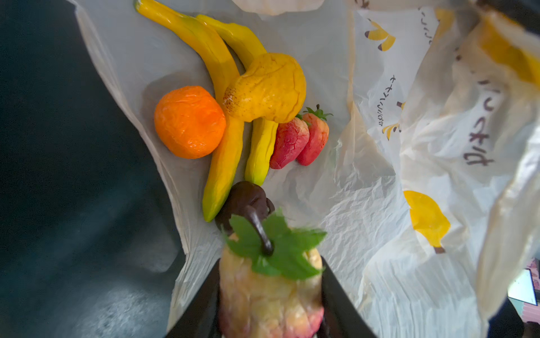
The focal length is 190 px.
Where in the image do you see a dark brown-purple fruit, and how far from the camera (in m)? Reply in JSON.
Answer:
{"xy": [244, 198], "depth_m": 0.179}

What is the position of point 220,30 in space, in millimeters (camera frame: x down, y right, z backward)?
(-133, -49, -200)

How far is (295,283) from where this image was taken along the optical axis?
68mm

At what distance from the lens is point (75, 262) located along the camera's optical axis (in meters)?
0.13

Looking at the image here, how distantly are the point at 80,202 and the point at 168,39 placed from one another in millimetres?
148

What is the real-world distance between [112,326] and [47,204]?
0.09 m

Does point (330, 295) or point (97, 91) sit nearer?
point (330, 295)

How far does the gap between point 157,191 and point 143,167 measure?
0.077 feet

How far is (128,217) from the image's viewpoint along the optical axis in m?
0.15

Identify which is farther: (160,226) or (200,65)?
(200,65)

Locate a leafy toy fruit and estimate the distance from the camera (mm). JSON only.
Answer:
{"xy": [263, 310], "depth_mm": 66}

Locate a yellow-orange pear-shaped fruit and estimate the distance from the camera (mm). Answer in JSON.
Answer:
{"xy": [269, 87], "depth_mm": 168}

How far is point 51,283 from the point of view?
0.399 feet

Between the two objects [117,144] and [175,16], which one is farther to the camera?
[175,16]

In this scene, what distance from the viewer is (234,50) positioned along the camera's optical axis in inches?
8.74

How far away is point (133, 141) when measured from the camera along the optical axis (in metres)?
0.16

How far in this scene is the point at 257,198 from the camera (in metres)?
0.18

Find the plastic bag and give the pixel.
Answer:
(365, 205)

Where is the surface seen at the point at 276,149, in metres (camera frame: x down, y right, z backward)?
(-0.018, 0.011, -0.237)

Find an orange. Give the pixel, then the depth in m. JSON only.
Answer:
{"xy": [190, 121], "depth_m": 0.151}

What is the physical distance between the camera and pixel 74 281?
129 mm

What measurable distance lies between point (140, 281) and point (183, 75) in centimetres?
17.6
